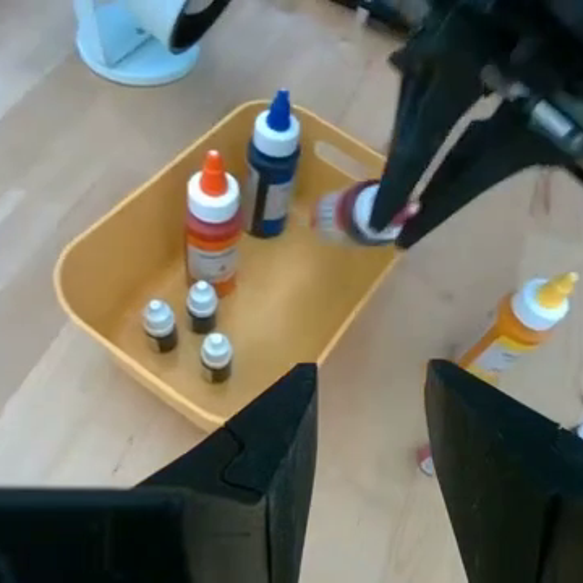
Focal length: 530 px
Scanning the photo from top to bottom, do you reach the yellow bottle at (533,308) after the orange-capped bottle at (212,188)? yes
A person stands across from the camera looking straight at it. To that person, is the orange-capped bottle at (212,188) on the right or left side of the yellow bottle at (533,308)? right
